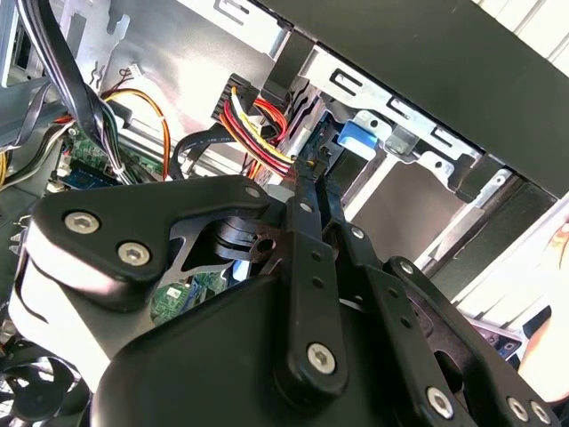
Camera-wise, the surface at 329,62 or the surface at 144,79, which is closer?
=> the surface at 329,62
Could you check if the surface at 544,206 is closer to the camera than 6 centimeters? Answer yes or no.
=> no
Check which of the surface at 364,83 and the surface at 256,381 is farther from the camera.
=> the surface at 364,83
